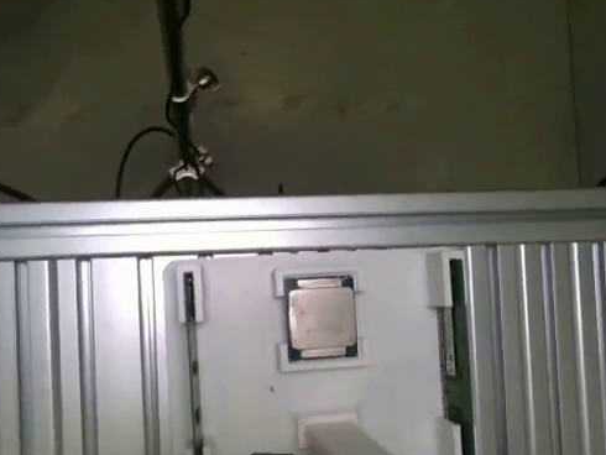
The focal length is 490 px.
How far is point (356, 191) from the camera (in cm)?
122.0
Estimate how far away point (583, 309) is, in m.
0.345
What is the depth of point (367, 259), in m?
0.326
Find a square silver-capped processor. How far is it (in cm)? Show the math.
Position in the image: (322, 308)
Edges: (319, 279), (324, 356)
Span in the image = √((324 - 319)² + (356 - 279)²) = 77 px
True span ≈ 4.9 cm
Distance = focal length · true span / span in the image = 490 · 4.9 / 77 = 31.2 cm
